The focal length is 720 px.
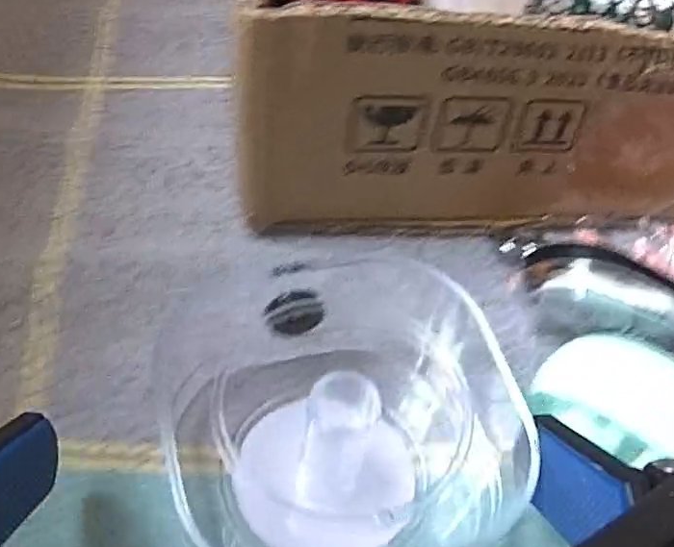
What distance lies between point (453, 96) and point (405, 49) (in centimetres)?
2.1

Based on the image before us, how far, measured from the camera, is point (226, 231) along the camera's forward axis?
215 mm

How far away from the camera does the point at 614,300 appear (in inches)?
6.89

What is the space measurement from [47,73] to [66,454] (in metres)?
0.158

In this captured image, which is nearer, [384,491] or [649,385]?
[384,491]

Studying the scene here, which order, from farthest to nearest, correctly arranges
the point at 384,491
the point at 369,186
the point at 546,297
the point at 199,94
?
1. the point at 199,94
2. the point at 369,186
3. the point at 546,297
4. the point at 384,491

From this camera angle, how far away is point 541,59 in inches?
6.91

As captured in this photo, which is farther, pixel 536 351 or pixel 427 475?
pixel 536 351

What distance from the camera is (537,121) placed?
193 millimetres

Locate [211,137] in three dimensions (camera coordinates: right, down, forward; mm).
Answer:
(-43, -46, 241)

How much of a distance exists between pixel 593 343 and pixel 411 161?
7.1 cm

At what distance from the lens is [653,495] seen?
0.086 m

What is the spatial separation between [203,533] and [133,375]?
49 millimetres

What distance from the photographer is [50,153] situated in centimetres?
22.6

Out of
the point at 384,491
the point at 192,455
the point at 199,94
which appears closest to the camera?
the point at 384,491

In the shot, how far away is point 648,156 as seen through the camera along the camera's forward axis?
0.686 ft

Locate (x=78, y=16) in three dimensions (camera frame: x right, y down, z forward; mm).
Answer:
(-110, -110, 279)

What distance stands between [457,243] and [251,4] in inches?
3.98

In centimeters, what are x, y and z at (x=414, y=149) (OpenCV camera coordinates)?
(2.2, -3.4, 19.6)

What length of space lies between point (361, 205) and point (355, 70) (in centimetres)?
4.9

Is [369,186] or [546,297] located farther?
[369,186]

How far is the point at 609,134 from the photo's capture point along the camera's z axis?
199mm

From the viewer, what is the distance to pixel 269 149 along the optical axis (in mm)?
189
